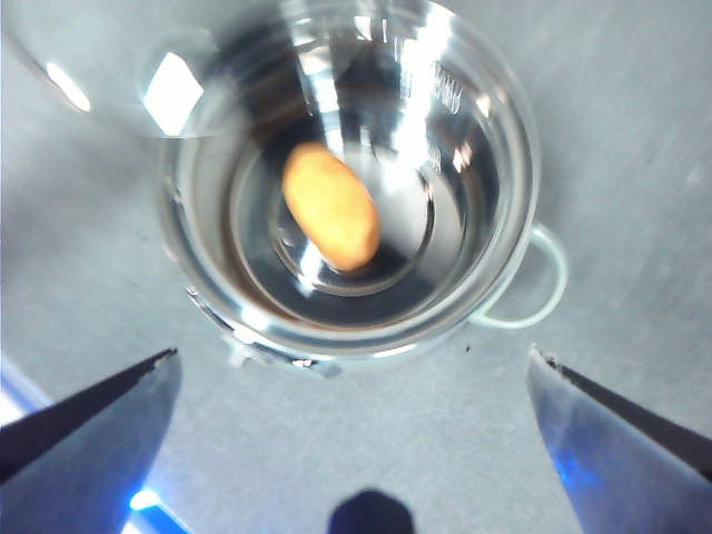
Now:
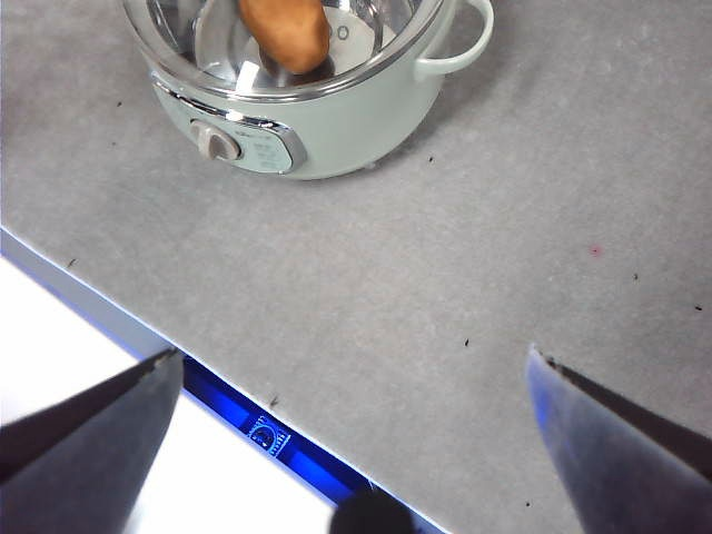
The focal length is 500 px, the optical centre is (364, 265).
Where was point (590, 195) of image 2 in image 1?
hidden
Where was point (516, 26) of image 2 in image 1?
[574, 207]
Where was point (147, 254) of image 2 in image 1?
hidden
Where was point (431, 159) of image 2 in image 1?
[467, 349]
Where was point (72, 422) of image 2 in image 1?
on the gripper
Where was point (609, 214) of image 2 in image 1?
hidden
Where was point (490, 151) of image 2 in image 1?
[530, 349]
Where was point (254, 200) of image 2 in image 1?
[276, 371]
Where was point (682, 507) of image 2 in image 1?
on the gripper
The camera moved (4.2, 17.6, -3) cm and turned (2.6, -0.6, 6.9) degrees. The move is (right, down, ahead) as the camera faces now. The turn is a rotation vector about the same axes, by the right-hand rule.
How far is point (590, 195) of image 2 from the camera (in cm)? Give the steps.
Match in image 1: hidden, so can't triangulate
Depth by eye ≈ 43.6 cm
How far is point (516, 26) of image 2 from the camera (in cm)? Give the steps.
Match in image 1: (574, 207)
Lens distortion: small
Corrected for the turn = (574, 207) rotated by (-2.6, 0.6, -6.9) degrees = (572, 205)
Disparity in y = 205 − 26 = 179 px
Pixels from centre = 205 − 265 = -60 px
Depth = (focal length × move down − pixels from centre × move ahead) ÷ disparity = (500 × 17.6 − (-60) × (-3)) ÷ 179 = (8800 − 180) ÷ 179 = 8620 ÷ 179 = 48.2 cm
